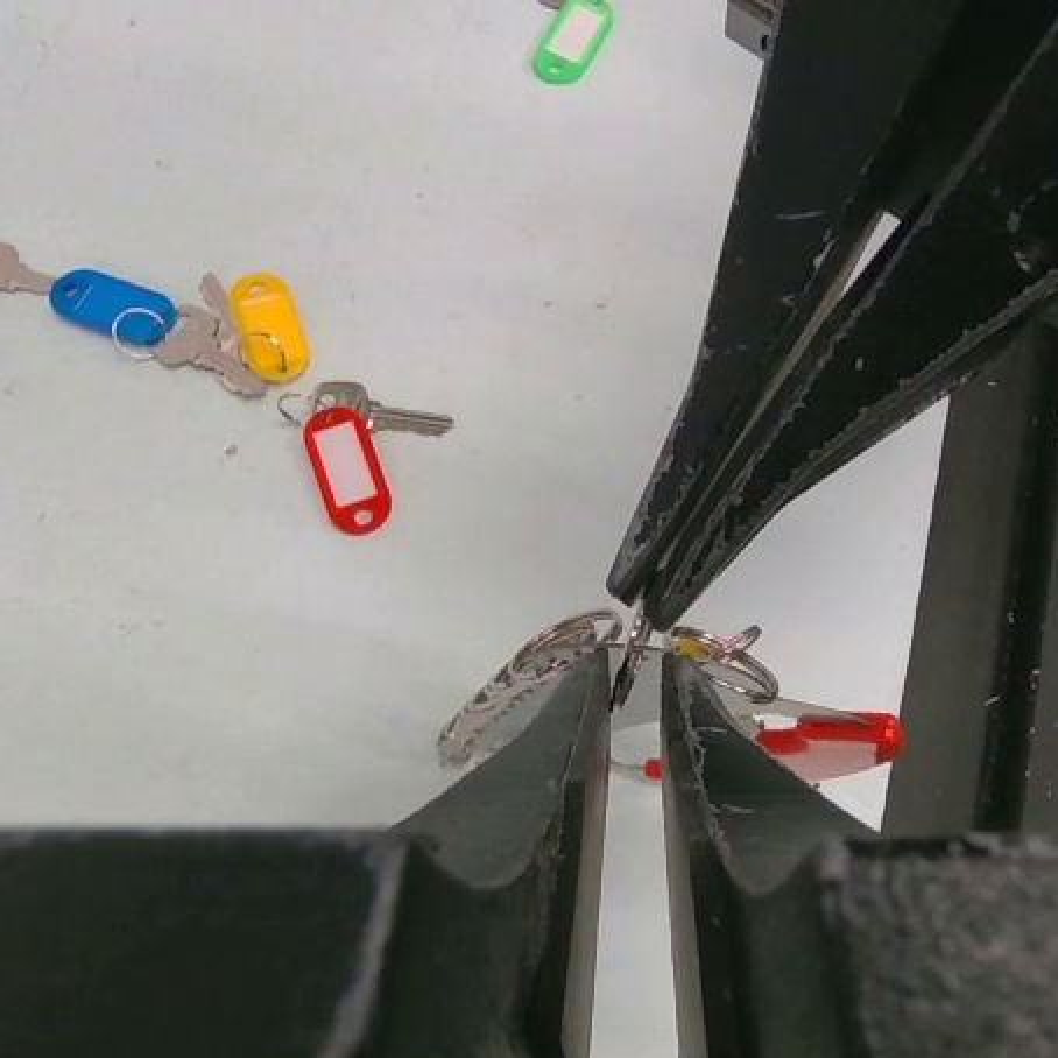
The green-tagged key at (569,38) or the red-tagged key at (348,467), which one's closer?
the red-tagged key
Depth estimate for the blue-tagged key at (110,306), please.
approx. 33.1cm
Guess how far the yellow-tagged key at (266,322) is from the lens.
approx. 33.0cm
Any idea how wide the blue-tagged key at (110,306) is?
approx. 2.2cm
